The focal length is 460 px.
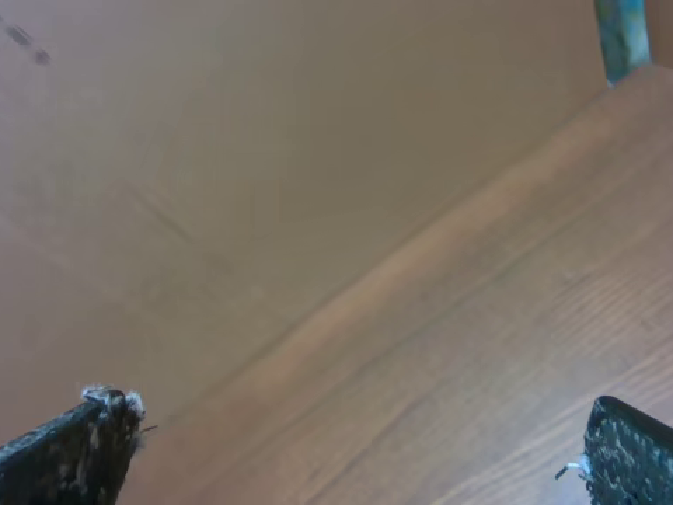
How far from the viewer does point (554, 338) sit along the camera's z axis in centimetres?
52.8

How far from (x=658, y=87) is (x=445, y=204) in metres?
0.364

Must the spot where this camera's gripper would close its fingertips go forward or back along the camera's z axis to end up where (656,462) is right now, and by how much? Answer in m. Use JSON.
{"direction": "back", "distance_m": 0.024}

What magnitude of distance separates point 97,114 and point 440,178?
1.574 feet

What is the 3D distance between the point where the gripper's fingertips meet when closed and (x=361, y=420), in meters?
0.560

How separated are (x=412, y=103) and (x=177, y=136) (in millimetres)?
319

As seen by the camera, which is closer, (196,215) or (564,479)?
(564,479)

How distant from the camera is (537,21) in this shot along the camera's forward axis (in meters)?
0.620

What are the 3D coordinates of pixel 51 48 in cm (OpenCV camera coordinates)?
(-30.0, -21.5, 49.6)

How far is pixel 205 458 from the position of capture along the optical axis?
74.9 cm

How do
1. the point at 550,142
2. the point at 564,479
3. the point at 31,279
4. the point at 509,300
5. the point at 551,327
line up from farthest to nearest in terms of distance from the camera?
1. the point at 550,142
2. the point at 31,279
3. the point at 509,300
4. the point at 551,327
5. the point at 564,479

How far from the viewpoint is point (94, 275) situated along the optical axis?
652 millimetres

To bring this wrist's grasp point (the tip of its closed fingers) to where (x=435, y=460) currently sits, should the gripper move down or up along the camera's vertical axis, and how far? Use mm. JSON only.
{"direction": "down", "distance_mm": 211}

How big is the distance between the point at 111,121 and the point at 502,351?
1.799ft

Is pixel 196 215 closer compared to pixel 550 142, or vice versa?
pixel 196 215

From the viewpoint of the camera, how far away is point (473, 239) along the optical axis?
69.3 centimetres

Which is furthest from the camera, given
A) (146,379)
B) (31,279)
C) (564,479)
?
(146,379)

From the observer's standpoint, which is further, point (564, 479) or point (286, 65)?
point (286, 65)

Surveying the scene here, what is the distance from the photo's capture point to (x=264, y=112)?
23.27 inches

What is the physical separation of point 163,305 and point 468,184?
0.520 meters

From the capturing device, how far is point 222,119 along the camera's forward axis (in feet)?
1.910

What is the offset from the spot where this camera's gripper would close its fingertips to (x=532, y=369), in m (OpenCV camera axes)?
(0.225, 0.104, 0.428)

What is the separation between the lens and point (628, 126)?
0.642m

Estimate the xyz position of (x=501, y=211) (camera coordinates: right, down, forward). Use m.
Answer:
(0.257, -0.064, 0.691)

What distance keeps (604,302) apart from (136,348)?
0.676m

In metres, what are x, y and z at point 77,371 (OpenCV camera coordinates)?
(-0.400, 0.184, 0.730)

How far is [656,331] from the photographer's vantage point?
0.465 meters
